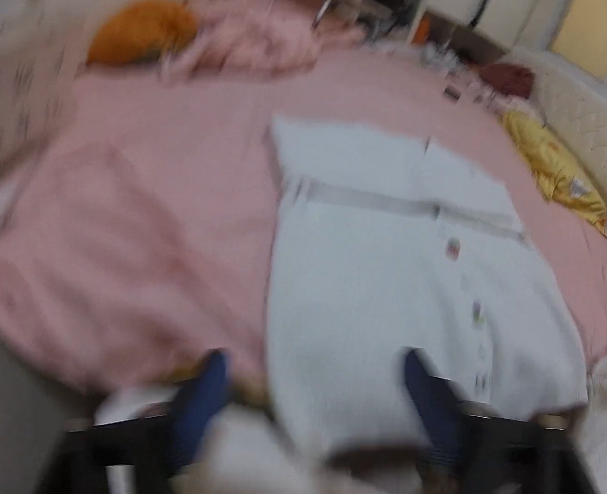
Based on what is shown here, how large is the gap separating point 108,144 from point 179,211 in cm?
23.8

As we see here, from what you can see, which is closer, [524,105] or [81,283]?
[81,283]

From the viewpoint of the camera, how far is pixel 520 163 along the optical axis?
713mm

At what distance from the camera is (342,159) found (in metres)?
0.418

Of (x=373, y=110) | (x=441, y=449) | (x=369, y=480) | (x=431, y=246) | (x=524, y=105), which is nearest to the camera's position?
(x=441, y=449)

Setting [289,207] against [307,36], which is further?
[307,36]

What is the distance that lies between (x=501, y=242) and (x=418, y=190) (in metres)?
0.169

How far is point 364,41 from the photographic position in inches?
49.58

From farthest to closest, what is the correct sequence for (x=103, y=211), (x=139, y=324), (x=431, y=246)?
(x=431, y=246), (x=103, y=211), (x=139, y=324)

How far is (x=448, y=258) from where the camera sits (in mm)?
332

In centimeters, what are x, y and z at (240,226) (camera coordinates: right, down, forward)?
(-6.7, -2.2, 30.1)

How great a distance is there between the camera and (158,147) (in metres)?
0.377

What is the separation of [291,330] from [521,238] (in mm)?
458

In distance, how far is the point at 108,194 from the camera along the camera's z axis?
0.294m

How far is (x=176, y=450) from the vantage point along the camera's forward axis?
0.188 ft

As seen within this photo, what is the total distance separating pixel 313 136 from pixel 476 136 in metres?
0.603

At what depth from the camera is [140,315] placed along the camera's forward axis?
0.213 metres

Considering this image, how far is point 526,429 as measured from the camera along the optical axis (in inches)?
1.92

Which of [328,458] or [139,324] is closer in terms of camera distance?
[328,458]

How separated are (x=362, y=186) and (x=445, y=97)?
879 mm

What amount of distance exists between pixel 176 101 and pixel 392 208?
1.526 feet

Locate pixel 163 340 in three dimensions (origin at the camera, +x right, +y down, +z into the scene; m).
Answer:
(-0.119, 0.075, 0.212)

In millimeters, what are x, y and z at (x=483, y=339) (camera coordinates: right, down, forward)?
(206, 100, 266)
